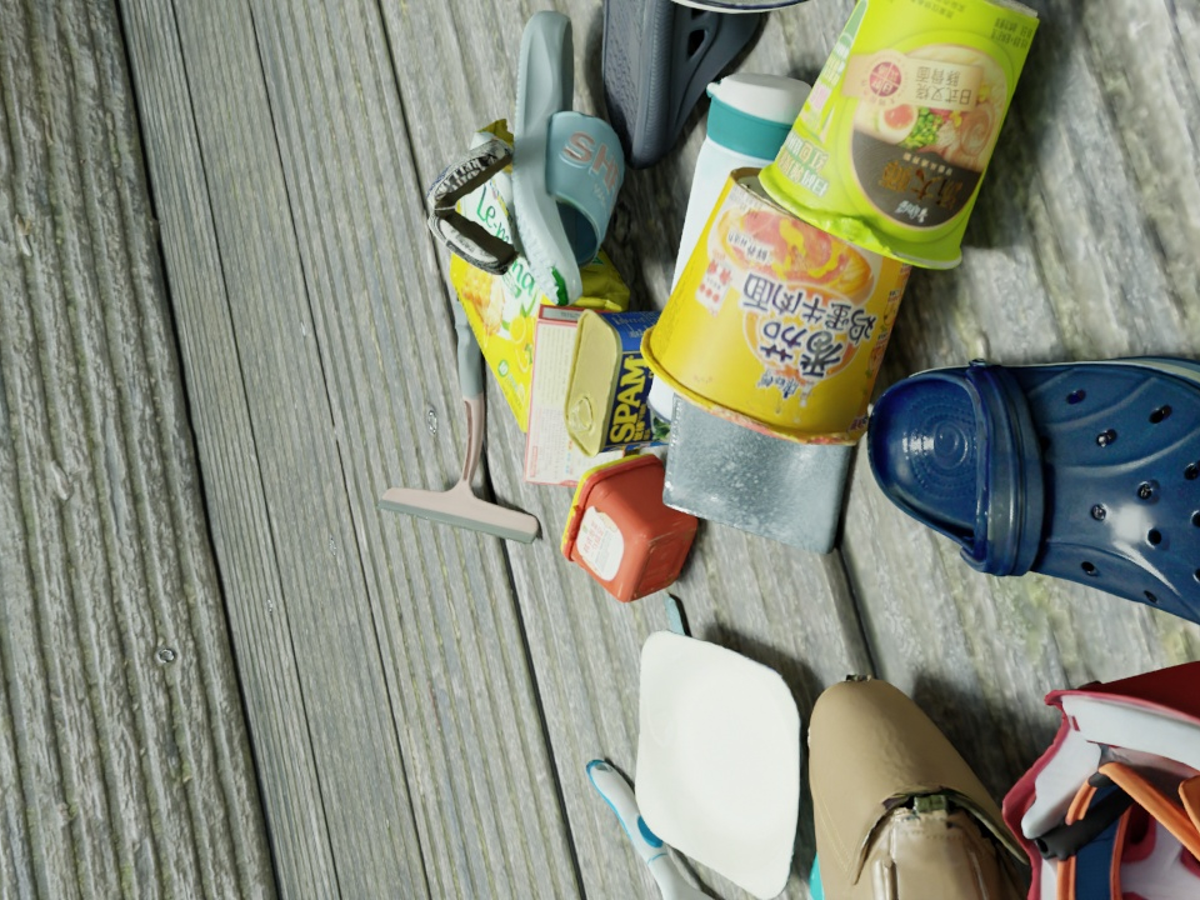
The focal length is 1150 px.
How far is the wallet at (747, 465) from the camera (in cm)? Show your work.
Opposite edges: (666, 452), (845, 503)
Physical span parallel to the image plane ≈ 11.6 cm
Apparent span = √((845 − 666)² + (503 − 452)²) = 186 px
Distance from the camera = focal length × physical span ÷ apparent span = 1150 × 11.6 ÷ 186 = 71.7 cm
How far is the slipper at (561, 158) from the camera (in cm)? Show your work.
Opposite edges: (569, 18), (559, 303)
Physical span parallel to the image plane ≈ 20.6 cm
Apparent span = √((569 − 559)² + (303 − 18)²) = 285 px
Distance from the camera = focal length × physical span ÷ apparent span = 1150 × 20.6 ÷ 285 = 83.1 cm
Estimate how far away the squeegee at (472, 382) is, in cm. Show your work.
Opposite edges: (454, 296), (454, 526)
Physical span parallel to the image plane ≈ 22.9 cm
Apparent span = 526 − 296 = 230 px
Distance from the camera = focal length × physical span ÷ apparent span = 1150 × 22.9 ÷ 230 = 114.5 cm
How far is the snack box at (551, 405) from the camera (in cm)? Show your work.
Opposite edges: (565, 306), (550, 484)
Physical span parallel to the image plane ≈ 13.7 cm
Apparent span = √((565 − 550)² + (484 − 306)²) = 179 px
Distance from the camera = focal length × physical span ÷ apparent span = 1150 × 13.7 ÷ 179 = 88.0 cm
